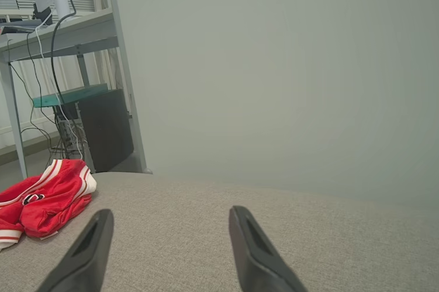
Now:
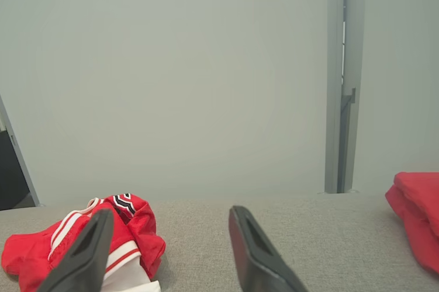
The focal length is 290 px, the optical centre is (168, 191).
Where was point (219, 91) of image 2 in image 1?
[403, 58]
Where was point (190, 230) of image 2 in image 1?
[371, 254]
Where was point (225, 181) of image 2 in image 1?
[379, 179]
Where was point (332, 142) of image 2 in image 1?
out of view
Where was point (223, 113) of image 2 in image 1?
[401, 89]
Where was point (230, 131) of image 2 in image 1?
[405, 115]
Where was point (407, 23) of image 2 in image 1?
out of view
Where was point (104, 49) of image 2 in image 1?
out of view
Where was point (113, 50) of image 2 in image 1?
out of view
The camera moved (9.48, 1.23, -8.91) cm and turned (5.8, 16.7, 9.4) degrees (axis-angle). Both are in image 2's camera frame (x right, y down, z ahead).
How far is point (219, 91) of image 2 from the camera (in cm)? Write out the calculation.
In image 1: (403, 58)
Lens distortion: too large to triangulate
Estimated depth ≈ 73.3 cm
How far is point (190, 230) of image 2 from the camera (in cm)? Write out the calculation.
In image 1: (371, 254)
Lens distortion: small
Without the rotation = (371, 254) rotated by (-5.8, -16.7, -9.4) degrees = (275, 250)
Shift in x = 275 - 190 = 85 px
Pixels from centre = 275 - 168 = 107 px
Depth = (focal length × move right - pixels from centre × move ahead) / shift = (290 × 9.48 - 107 × (-8.91)) / 85 = (2749.2 - (-953.37)) / 85 = 3702.57 / 85 = 43.6 cm
